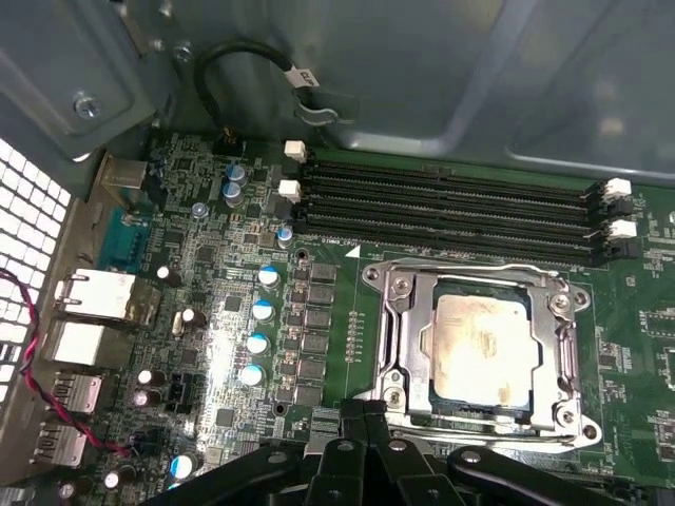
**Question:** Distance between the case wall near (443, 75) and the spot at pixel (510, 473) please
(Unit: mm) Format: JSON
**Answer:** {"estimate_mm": 136}

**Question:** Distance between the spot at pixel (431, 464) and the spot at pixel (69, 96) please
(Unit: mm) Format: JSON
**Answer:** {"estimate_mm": 150}

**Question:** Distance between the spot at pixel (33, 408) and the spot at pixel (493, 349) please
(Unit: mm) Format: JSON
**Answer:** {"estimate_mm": 172}

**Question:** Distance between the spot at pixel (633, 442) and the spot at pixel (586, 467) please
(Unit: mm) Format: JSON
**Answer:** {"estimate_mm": 23}

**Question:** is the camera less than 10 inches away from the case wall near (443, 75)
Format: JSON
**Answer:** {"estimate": true}

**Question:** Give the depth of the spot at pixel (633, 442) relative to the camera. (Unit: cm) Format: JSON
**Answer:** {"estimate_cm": 16.9}

